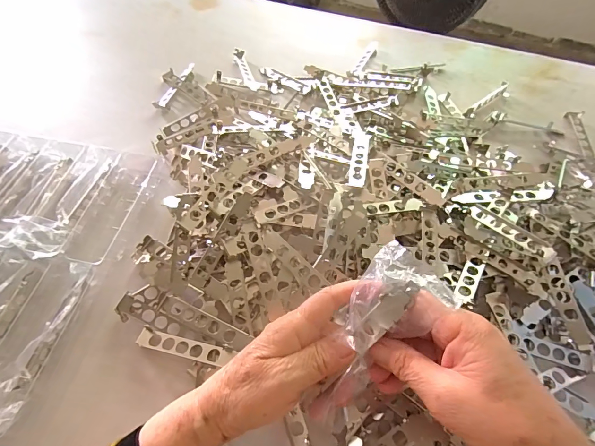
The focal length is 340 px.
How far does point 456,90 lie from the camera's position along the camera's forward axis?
59.4 centimetres

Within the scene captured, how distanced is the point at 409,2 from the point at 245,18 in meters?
0.45

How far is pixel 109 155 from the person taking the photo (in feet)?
1.52

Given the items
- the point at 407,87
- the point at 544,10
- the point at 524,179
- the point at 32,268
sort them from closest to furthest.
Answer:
the point at 32,268 < the point at 524,179 < the point at 407,87 < the point at 544,10

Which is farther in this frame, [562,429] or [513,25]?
[513,25]

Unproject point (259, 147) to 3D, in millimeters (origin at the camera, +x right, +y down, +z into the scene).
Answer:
(-50, -99, 452)

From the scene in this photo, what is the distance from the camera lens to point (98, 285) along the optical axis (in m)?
0.38

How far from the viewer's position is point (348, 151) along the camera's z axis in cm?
46.7

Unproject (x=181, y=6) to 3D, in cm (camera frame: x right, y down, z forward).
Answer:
(-23.9, -44.8, 71.2)

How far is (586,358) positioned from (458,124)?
0.35 m

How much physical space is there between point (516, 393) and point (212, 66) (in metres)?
0.62

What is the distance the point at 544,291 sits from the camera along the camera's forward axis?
0.38m

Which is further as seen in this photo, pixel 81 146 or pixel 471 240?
pixel 81 146

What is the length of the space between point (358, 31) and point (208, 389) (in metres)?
0.68

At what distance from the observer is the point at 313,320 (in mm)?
266

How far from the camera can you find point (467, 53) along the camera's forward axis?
2.151 ft

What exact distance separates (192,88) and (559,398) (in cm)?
63.4

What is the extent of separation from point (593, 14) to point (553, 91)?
1.82 m

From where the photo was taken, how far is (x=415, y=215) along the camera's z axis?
16.08 inches

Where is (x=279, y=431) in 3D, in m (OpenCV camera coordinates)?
(-0.017, 0.198, 0.327)

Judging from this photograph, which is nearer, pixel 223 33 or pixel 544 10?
pixel 223 33

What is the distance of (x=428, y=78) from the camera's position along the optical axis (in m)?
0.61

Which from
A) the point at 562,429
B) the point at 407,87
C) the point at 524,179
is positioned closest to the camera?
the point at 562,429
